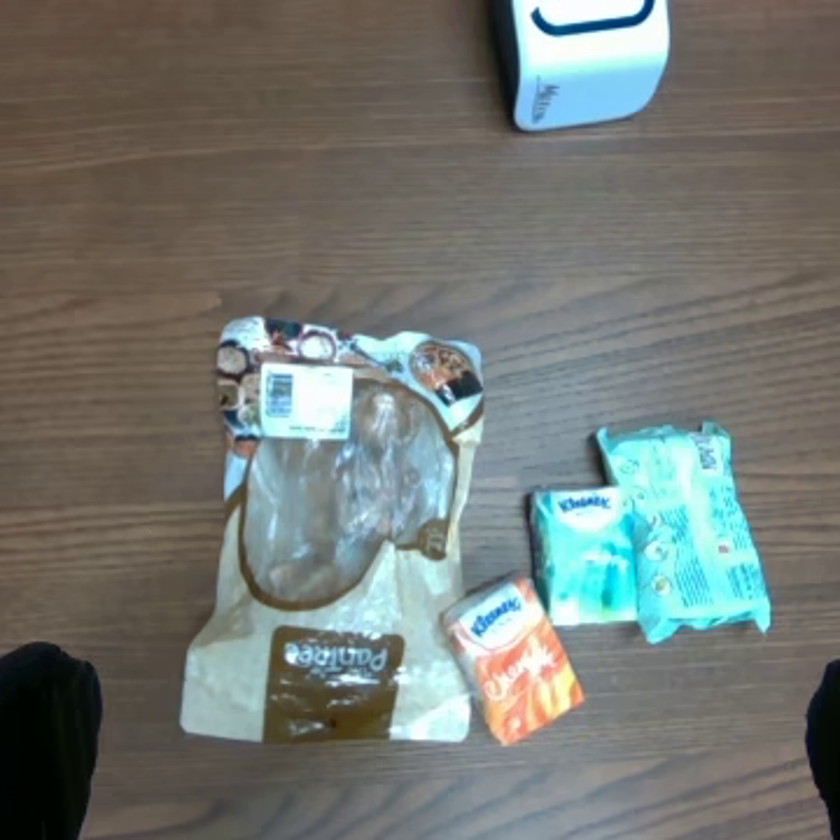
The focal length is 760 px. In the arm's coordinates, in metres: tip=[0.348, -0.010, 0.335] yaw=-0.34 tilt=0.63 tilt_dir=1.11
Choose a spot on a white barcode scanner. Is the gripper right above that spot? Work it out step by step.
White barcode scanner: at (584, 47)
Where the gripper would land: (394, 581)
Gap right in the image ≈ 0.098 m
Gap up in the image ≈ 0.292 m
Image right, in the arm's axes = (cos(yaw), sin(yaw)) = (cos(-0.34), sin(-0.34)) = (0.943, -0.333)
Image up, in the arm's axes = (-sin(yaw), cos(yaw)) = (0.333, 0.943)
Move = gap right × image right + gap up × image up = 0.098 × (0.943, -0.333) + 0.292 × (0.333, 0.943) = (0.190, 0.243) m
New position = tip + move = (0.348, -0.010) + (0.190, 0.243) = (0.538, 0.233) m
Length of the move = √(0.190² + 0.243²) = 0.308 m
Lined up (within 0.02 m)? 0.308 ≥ 0.02, so no
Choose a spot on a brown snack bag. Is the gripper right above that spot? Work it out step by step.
Brown snack bag: at (320, 663)
Where the gripper would land: (394, 581)
Gap right in the image ≈ -0.037 m
Gap up in the image ≈ -0.043 m
Image right, in the arm's axes = (cos(yaw), sin(yaw)) = (cos(-0.34), sin(-0.34)) = (0.943, -0.333)
Image up, in the arm's axes = (-sin(yaw), cos(yaw)) = (0.333, 0.943)
Move = gap right × image right + gap up × image up = -0.037 × (0.943, -0.333) + (-0.043) × (0.333, 0.943) = (-0.049, -0.028) m
New position = tip + move = (0.348, -0.010) + (-0.049, -0.028) = (0.299, -0.038) m
Length of the move = √((-0.049)² + (-0.028)²) = 0.056 m
Lined up (within 0.02 m)? 0.056 ≥ 0.02, so no
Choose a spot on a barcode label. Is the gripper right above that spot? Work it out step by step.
Barcode label: at (304, 388)
Where the gripper would land: (394, 581)
Gap right in the image ≈ -0.051 m
Gap up in the image ≈ 0.102 m
Image right, in the arm's axes = (cos(yaw), sin(yaw)) = (cos(-0.34), sin(-0.34)) = (0.943, -0.333)
Image up, in the arm's axes = (-sin(yaw), cos(yaw)) = (0.333, 0.943)
Move = gap right × image right + gap up × image up = -0.051 × (0.943, -0.333) + 0.102 × (0.333, 0.943) = (-0.014, 0.113) m
New position = tip + move = (0.348, -0.010) + (-0.014, 0.113) = (0.334, 0.103) m
Length of the move = √((-0.014)² + 0.113²) = 0.114 m
Lined up (within 0.02 m)? 0.114 ≥ 0.02, so no
